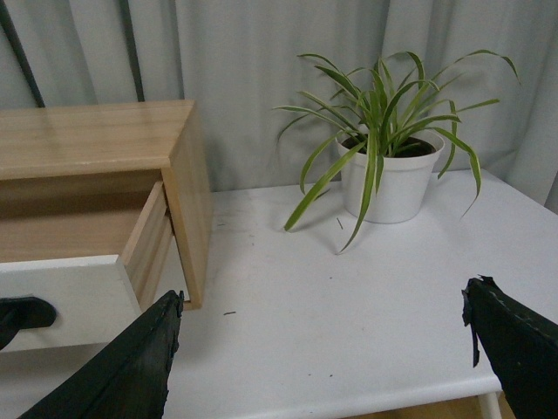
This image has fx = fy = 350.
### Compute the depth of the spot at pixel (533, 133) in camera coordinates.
66.2 cm

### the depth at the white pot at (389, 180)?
54.7 cm

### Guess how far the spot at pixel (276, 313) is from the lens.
44.1 cm

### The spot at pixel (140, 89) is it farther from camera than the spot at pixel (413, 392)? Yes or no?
yes

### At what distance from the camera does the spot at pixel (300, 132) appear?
66.2 cm

